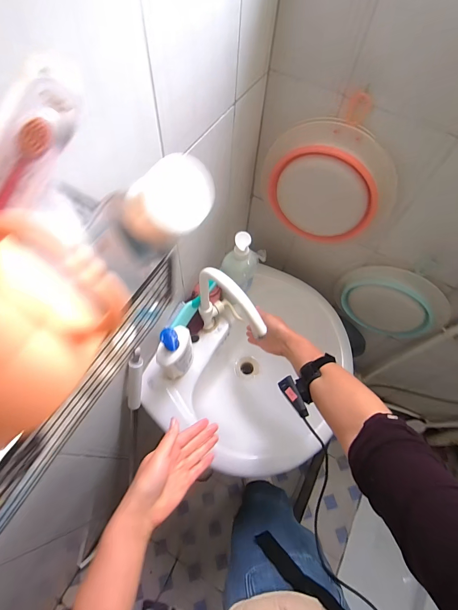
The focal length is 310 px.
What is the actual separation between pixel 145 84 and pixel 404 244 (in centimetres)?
61.1

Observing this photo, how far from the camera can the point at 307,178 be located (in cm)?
65.3

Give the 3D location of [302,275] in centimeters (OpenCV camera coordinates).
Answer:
(22.5, -9.0, 95.0)

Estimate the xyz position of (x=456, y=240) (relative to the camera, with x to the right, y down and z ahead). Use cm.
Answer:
(45.8, -13.0, 62.4)

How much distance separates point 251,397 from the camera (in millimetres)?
817

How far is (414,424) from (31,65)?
58.42 inches

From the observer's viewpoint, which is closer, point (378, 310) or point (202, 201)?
point (202, 201)

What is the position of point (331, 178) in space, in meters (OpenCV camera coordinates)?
(0.207, -0.255, 0.624)

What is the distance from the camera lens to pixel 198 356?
0.76m

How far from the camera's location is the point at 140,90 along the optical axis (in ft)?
1.07

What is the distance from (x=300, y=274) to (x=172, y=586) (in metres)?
1.17

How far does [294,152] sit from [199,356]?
49.8cm

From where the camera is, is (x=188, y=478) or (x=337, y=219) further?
(x=337, y=219)

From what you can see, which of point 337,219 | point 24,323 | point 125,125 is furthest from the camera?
point 337,219

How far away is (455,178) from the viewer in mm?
541

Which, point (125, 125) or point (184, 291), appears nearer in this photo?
point (125, 125)

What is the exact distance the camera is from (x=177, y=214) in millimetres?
140

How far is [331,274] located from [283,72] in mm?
504

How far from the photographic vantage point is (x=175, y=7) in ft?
1.06

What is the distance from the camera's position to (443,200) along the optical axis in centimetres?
58.2

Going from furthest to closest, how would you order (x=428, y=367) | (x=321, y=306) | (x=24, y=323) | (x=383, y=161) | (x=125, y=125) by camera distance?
(x=428, y=367), (x=321, y=306), (x=383, y=161), (x=125, y=125), (x=24, y=323)

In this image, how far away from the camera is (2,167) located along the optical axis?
0.19 m

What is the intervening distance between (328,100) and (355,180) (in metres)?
0.15
